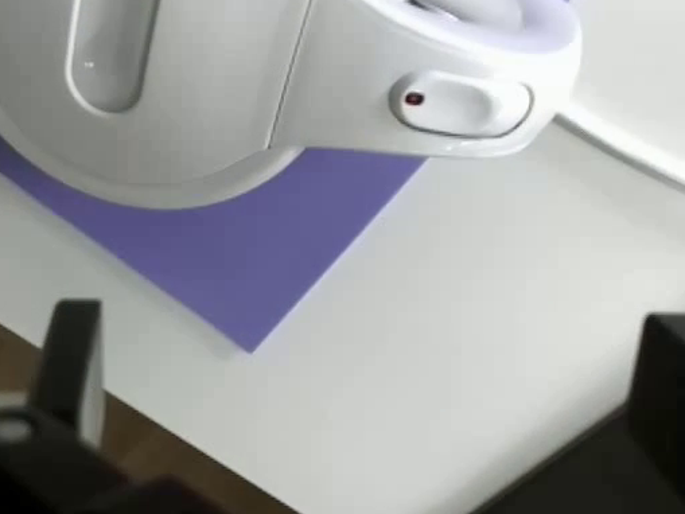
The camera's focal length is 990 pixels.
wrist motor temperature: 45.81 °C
> Distance, the spot @ (x=370, y=78) to the oval switch @ (x=466, y=104), in cm?
2.6cm
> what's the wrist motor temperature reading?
45.81 °C
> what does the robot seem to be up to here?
reaching toward a white appliance
> How far is the purple sheet @ (x=250, y=268) to the point at (x=568, y=456), in cm?
18.4cm
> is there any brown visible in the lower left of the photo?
yes, there's a brown area past the edge of the white surface.
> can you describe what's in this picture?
a white appliance with an oval switch sits on a purple sheet on a white surface, with dark gripper fingers at the lower edges.
